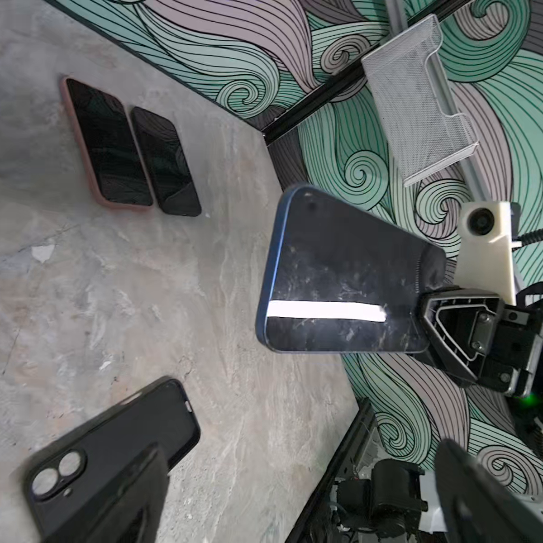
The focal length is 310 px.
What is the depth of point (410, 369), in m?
0.766
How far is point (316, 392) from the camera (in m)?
0.605
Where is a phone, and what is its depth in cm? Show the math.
Pixel: (98, 116)
Opposite edges: (87, 85), (126, 208)
Size in the image = √((126 − 87)² + (208 − 85)²) = 129 px
Real size ≈ 15.3 cm
Distance = focal length × real size / size in the image = 310 × 15.3 / 129 = 36.8 cm
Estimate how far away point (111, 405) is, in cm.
28.8
